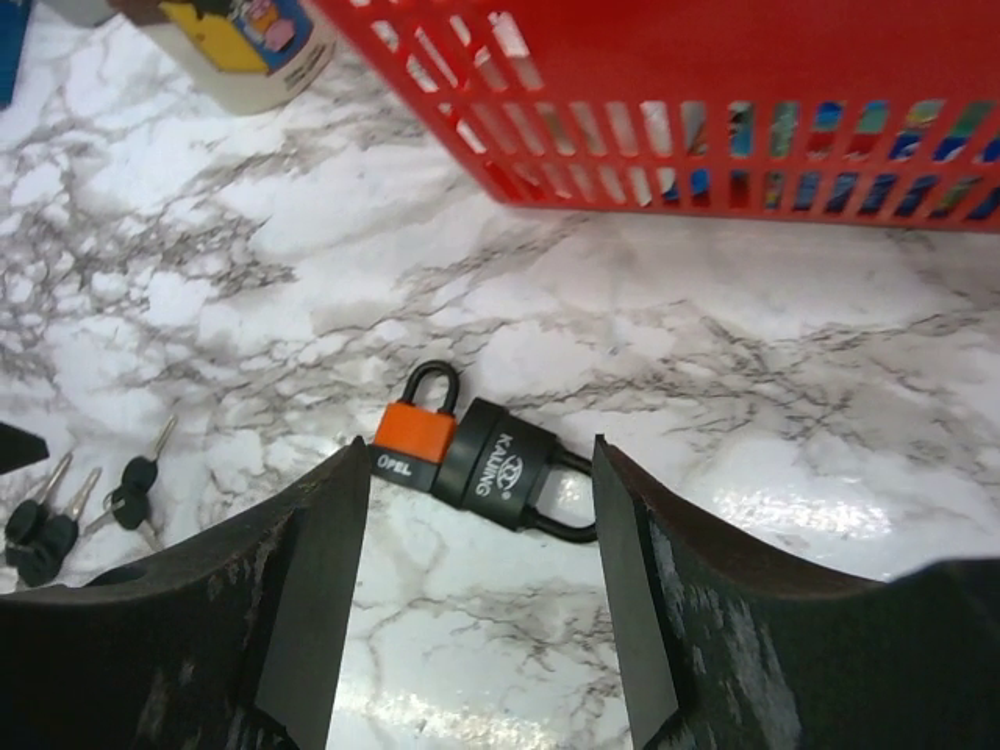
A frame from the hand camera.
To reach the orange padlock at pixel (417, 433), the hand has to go left.
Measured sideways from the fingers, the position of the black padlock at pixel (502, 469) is 0.6 centimeters to the right.
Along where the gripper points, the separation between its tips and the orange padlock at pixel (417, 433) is 10.5 centimeters.
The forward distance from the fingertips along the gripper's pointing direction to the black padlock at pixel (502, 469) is 7.8 centimeters.
